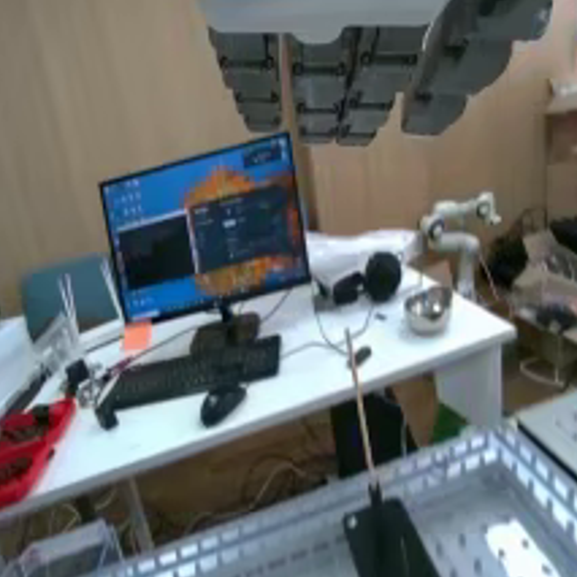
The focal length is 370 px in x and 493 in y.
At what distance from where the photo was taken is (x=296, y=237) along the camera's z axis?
3.493 ft

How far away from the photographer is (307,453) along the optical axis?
193.6 cm

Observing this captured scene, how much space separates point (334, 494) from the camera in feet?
1.489

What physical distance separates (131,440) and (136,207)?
1.676 feet

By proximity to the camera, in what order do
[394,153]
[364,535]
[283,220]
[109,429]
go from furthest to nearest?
[394,153] > [283,220] > [109,429] > [364,535]

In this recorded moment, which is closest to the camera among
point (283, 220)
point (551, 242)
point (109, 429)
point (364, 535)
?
point (364, 535)

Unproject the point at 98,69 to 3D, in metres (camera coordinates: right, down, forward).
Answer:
(-1.255, -1.095, 2.477)

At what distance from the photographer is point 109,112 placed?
2.526 m

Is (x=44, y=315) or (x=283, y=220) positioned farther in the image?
(x=44, y=315)

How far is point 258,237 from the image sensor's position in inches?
41.88

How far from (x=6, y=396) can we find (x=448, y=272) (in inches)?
85.17

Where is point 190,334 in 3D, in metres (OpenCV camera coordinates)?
(-0.308, 0.110, 1.181)

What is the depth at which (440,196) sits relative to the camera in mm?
2891

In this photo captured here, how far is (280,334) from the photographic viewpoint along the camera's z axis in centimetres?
104.6

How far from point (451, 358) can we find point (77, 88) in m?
2.671

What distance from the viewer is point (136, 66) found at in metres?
2.509

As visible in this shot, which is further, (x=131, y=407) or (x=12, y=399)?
(x=12, y=399)

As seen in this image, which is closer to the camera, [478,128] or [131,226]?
[131,226]

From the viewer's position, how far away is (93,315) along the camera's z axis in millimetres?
2437

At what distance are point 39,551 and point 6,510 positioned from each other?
0.372m

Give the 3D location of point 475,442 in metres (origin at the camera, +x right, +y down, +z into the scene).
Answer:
(0.240, 0.150, 0.467)

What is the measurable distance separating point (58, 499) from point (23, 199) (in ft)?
7.822

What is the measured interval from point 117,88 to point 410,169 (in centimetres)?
212.7
